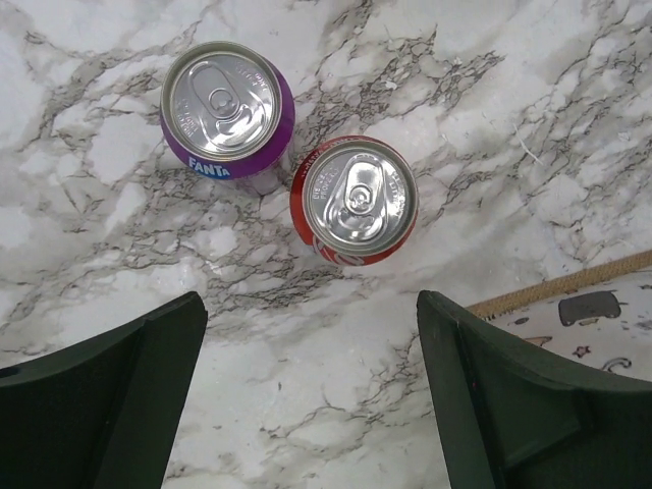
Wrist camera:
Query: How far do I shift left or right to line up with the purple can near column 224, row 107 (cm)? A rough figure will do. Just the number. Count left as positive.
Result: +4
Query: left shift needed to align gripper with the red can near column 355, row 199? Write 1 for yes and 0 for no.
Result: 0
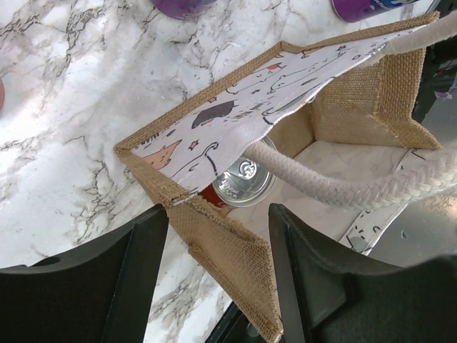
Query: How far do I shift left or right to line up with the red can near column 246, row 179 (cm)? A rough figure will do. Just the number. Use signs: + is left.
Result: -2
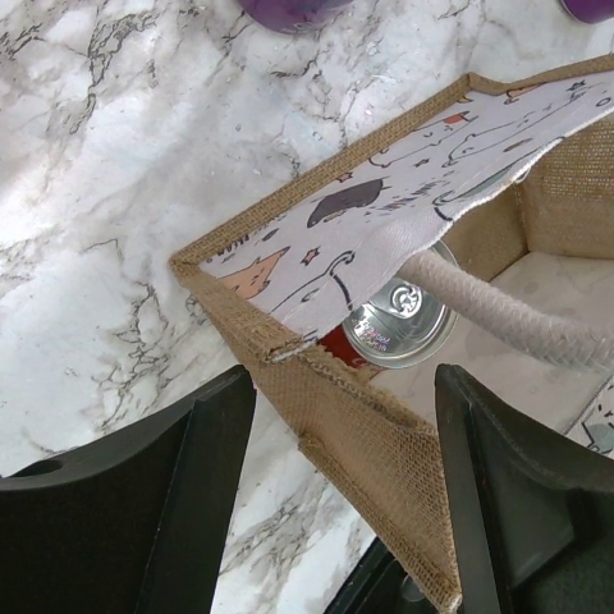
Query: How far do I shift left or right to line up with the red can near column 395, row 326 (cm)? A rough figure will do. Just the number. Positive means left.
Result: -2
